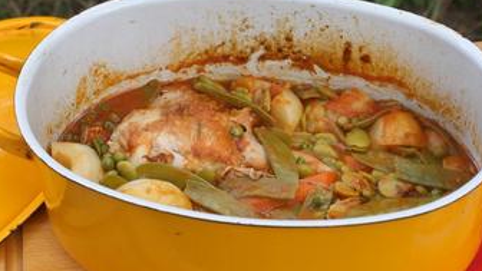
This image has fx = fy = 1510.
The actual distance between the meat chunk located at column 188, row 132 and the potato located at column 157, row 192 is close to 8.3 centimeters.
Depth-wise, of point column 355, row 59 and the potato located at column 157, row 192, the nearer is the potato located at column 157, row 192.
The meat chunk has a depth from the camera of 97.8 centimeters.
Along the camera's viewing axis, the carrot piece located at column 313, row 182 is 95.3 centimeters out.
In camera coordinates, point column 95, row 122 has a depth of 101.6 centimeters.
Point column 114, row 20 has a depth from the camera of 100.0 centimeters.
